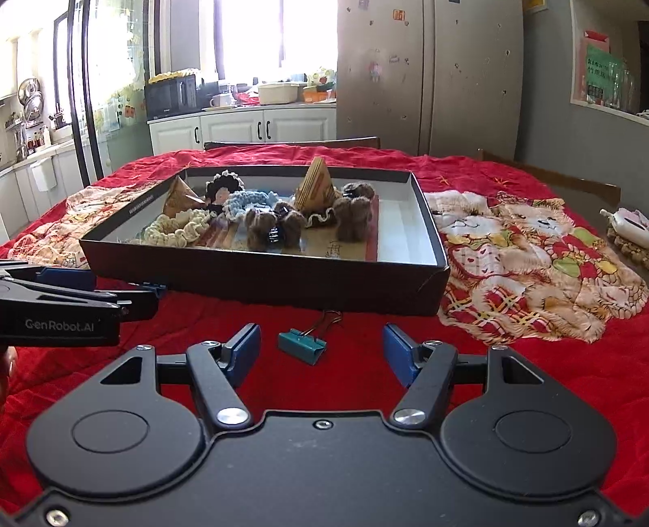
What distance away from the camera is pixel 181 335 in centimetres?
18.7

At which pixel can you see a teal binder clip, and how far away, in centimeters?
(301, 345), 17.0 centimeters

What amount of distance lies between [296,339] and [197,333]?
0.07 meters

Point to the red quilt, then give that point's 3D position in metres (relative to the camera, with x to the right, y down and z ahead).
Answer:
(493, 399), at (0.040, 0.034, 0.056)

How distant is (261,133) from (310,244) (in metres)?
1.68

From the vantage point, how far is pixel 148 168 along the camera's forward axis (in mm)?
566

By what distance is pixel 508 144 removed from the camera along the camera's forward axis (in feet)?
4.01

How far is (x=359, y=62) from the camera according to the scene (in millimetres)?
1151

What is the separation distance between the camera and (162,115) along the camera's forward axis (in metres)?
1.76

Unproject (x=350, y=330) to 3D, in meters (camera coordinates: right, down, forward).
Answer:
(0.018, 0.049, 0.192)

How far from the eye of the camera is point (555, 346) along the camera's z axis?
157mm

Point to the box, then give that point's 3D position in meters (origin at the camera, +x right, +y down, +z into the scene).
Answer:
(263, 288), at (-0.041, 0.023, 0.206)

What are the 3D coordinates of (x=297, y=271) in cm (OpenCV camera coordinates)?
(-1.6, 1.1, 19.3)

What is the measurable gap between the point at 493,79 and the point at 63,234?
161.4cm

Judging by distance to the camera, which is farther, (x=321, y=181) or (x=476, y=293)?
(x=321, y=181)

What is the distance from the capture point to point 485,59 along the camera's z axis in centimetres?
103.1

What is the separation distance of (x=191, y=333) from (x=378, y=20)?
4.659 ft

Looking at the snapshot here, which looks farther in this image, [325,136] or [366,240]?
[325,136]

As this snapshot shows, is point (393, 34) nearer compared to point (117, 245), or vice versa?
point (117, 245)

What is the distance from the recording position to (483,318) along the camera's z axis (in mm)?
191
